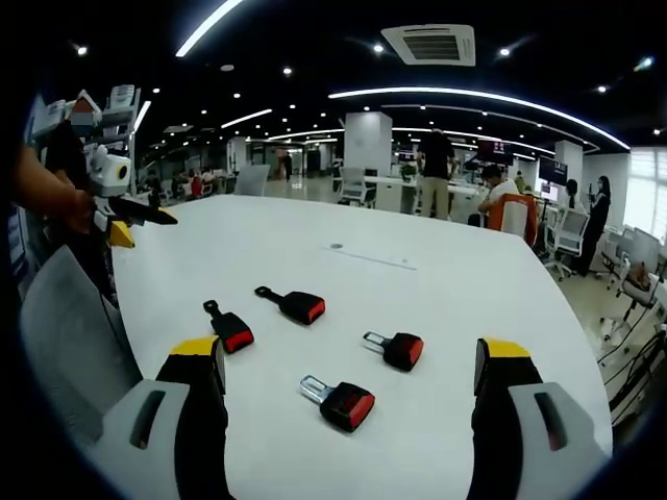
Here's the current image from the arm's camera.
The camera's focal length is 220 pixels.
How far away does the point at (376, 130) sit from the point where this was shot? Roughly 190.1 inches from the viewpoint.
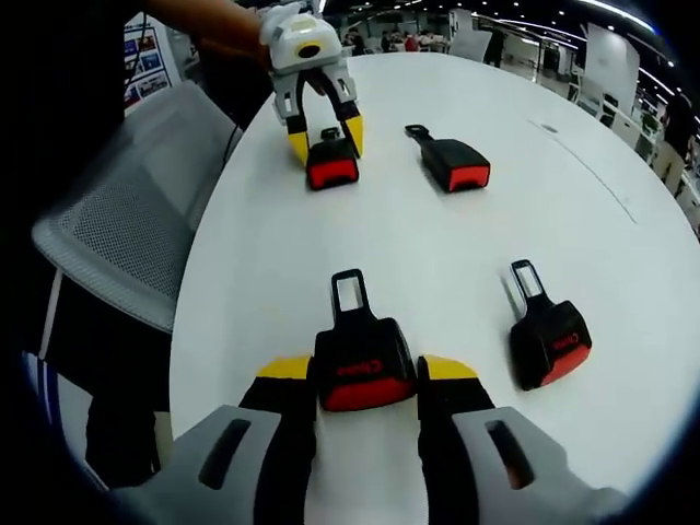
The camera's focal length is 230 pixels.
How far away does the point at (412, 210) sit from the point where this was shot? Roughly 7.6 inches from the viewpoint.
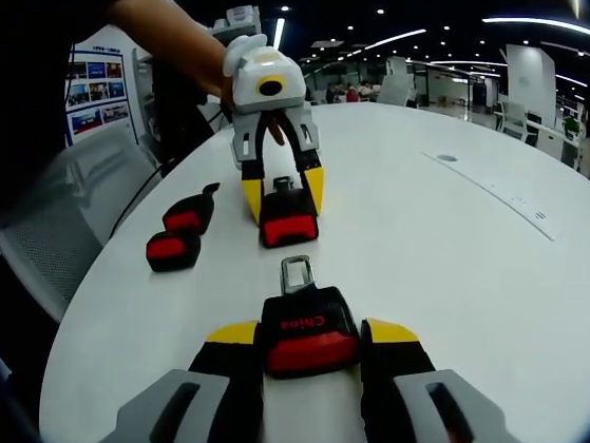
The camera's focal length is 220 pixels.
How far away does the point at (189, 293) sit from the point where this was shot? Roughly 6.5 inches from the viewpoint.
